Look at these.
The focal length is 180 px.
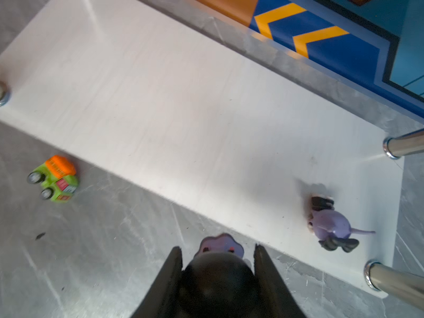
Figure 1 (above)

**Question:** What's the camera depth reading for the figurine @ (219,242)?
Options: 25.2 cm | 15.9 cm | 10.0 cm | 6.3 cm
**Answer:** 10.0 cm

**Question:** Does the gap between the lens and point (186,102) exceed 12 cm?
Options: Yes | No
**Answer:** Yes

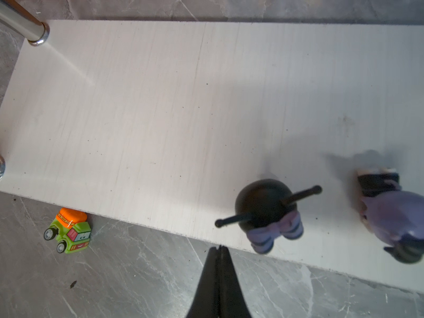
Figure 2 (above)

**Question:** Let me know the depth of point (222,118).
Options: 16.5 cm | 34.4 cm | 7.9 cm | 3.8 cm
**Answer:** 16.5 cm

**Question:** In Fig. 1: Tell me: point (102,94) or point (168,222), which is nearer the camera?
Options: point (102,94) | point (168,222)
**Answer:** point (102,94)

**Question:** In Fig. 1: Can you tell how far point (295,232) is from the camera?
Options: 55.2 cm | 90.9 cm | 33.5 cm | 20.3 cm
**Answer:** 20.3 cm

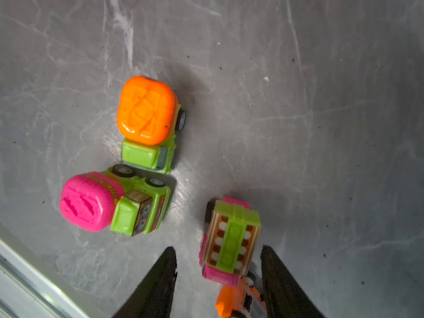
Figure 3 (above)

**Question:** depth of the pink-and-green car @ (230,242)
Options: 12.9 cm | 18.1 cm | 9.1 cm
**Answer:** 9.1 cm

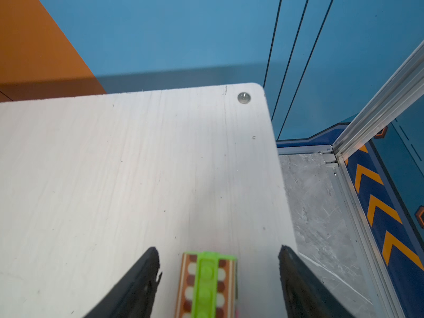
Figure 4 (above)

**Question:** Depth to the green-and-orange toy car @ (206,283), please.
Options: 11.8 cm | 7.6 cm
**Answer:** 7.6 cm

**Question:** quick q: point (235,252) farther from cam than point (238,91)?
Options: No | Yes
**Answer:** No

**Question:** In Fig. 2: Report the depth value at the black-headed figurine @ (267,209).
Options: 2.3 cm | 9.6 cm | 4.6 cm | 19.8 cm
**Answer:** 9.6 cm

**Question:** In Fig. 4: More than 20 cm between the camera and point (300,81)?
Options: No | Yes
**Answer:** Yes

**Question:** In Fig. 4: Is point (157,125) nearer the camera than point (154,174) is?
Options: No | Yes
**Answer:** No

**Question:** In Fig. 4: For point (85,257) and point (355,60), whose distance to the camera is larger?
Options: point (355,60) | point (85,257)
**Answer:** point (355,60)

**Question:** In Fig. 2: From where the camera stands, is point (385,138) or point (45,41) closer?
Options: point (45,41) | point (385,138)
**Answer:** point (385,138)

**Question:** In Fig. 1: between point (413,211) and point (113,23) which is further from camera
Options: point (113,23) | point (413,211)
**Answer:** point (413,211)

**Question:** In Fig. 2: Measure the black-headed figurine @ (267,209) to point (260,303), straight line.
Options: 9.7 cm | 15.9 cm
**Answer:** 15.9 cm

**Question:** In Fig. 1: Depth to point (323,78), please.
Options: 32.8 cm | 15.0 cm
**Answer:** 32.8 cm

